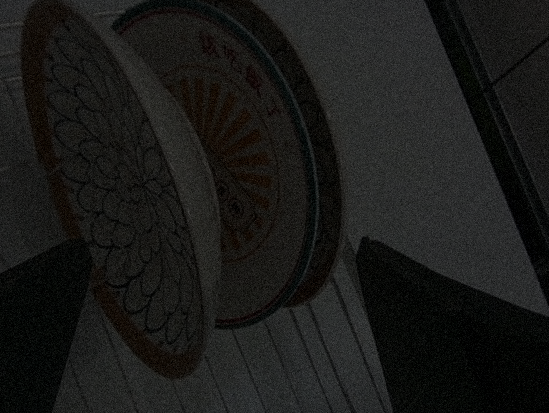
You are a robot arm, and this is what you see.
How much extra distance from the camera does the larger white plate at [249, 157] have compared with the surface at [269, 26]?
~4.5 cm
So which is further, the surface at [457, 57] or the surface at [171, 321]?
the surface at [457, 57]
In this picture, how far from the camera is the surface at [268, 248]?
~25.6 cm
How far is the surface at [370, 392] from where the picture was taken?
~45.7 cm
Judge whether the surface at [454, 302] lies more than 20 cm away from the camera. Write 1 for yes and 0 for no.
0
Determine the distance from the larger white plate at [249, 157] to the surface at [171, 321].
~10.1 cm
